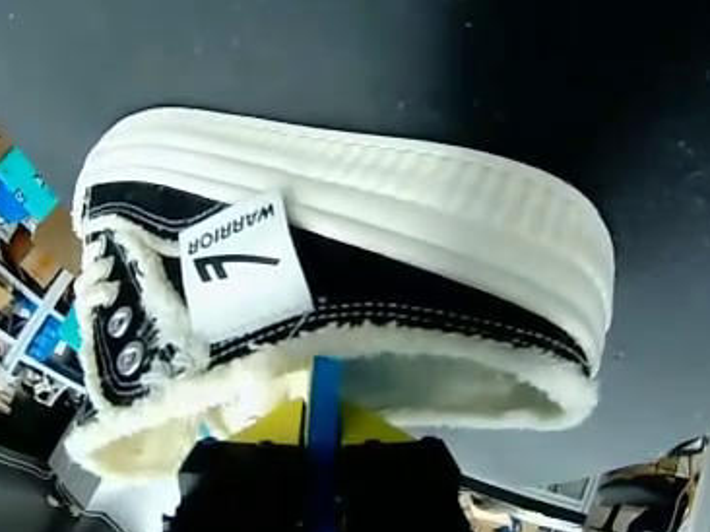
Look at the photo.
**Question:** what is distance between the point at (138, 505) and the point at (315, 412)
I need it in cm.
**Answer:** 402.6 centimeters.

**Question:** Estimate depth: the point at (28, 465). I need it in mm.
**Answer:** 2709 millimeters.

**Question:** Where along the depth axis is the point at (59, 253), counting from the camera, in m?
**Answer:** 1.325 meters.

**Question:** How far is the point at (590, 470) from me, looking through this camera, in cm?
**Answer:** 30.4 centimeters.

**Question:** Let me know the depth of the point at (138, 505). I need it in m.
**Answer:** 2.875 meters.

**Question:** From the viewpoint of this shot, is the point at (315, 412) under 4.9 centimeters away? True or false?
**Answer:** False.

